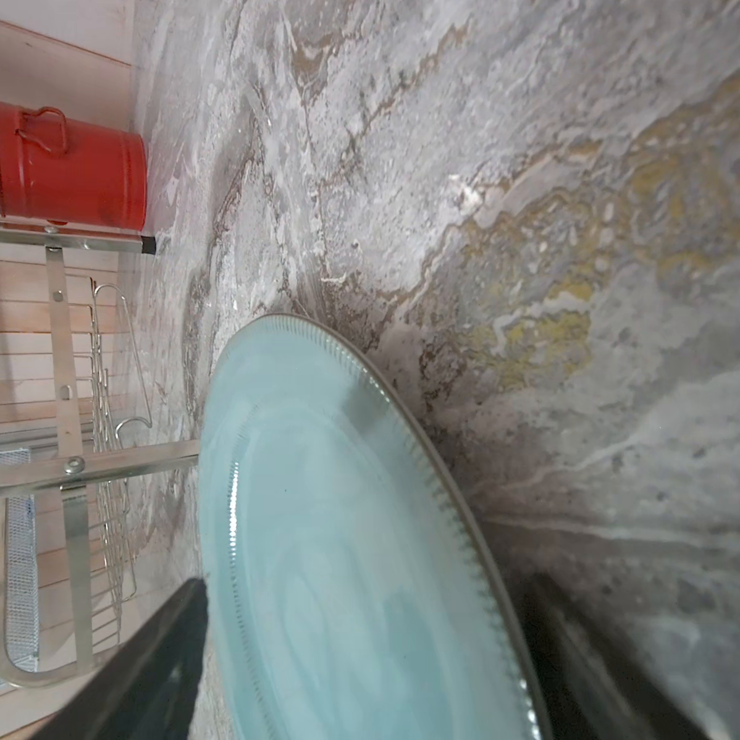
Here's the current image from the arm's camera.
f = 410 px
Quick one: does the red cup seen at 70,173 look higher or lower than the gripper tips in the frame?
higher
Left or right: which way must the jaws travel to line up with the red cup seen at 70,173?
left
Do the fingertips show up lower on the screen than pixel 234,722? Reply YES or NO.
NO
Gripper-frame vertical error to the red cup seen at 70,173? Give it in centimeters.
6.3 up
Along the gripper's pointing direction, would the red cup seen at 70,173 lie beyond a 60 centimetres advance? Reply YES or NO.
NO
